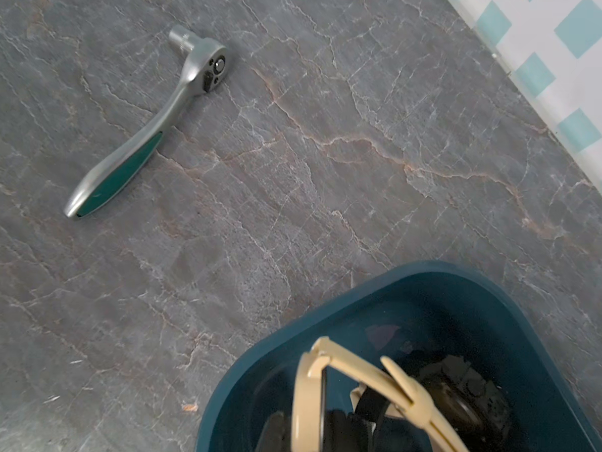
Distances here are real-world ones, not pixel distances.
(1) How distant is pixel 510,232 from pixel 70,132? Roughly is fine. Reply in plain English.
Solution: Pixel 70,132 and pixel 510,232 are 32 cm apart.
(2) Let me know the depth of pixel 560,390. Roughly is fine. Reply in plain English.
Solution: The camera sees pixel 560,390 at a depth of 15 cm.
(3) Which is further off, pixel 218,410 or pixel 549,235? Reply in plain English.
Solution: Of pixel 218,410 and pixel 549,235, the more remote from the camera is pixel 549,235.
(4) How much distance separates the camera from pixel 70,132? Roughly is fine. Reply in plain English.
Solution: In this image, the depth of pixel 70,132 is roughly 24 cm.
(5) Depth reading at pixel 16,89? Roughly is fine. Reply in plain English.
Solution: The distance from the camera to pixel 16,89 is 24 cm.
(6) Compute the depth of pixel 510,232 in camera coordinates. Roughly is fine. Reply in plain English.
Solution: In this image, the depth of pixel 510,232 is roughly 25 cm.
(7) How far is pixel 366,10 from me, looking through this camera? Roughly is fine. Reply in plain English.
Solution: Along the camera's viewing axis, pixel 366,10 is 31 cm out.
